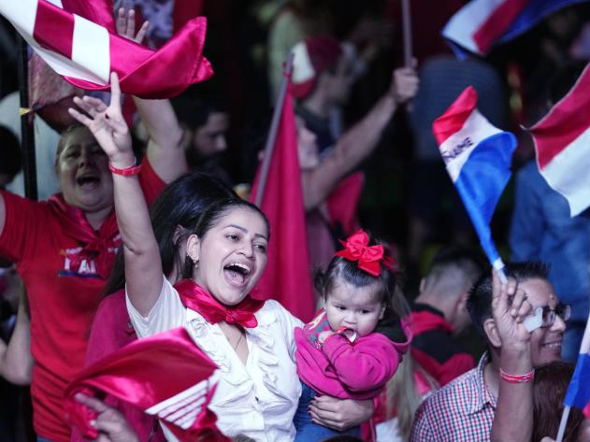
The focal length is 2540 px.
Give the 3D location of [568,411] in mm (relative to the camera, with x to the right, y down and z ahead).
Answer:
(720, 503, 6717)

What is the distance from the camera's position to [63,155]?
9.06m

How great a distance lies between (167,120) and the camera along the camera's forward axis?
29.6 ft

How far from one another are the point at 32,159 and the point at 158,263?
2.80 m

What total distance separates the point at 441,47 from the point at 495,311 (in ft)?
40.2

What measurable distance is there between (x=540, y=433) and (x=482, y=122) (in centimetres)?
119

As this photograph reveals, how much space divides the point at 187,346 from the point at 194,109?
665cm

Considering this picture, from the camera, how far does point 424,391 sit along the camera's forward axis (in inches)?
387

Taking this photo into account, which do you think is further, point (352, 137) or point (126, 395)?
point (352, 137)

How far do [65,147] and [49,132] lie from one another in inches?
44.8

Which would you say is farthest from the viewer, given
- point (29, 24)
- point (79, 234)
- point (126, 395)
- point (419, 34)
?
point (419, 34)

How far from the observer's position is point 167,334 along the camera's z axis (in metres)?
6.10

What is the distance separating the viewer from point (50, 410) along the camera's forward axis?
8.84 m

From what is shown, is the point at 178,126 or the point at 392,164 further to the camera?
the point at 392,164

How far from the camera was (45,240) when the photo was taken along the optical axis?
8.69 meters

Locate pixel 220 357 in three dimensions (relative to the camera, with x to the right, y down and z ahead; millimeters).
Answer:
(-221, 404, 7518)

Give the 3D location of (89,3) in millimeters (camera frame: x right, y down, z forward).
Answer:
(-662, -702, 8180)

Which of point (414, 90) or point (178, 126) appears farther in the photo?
point (414, 90)

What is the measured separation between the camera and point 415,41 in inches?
754

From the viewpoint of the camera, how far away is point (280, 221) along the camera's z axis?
10.6 m

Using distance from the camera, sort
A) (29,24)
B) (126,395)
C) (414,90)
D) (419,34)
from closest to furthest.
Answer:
1. (126,395)
2. (29,24)
3. (414,90)
4. (419,34)

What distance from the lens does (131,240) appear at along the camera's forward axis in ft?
22.9

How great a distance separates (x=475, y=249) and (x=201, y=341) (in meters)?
4.41
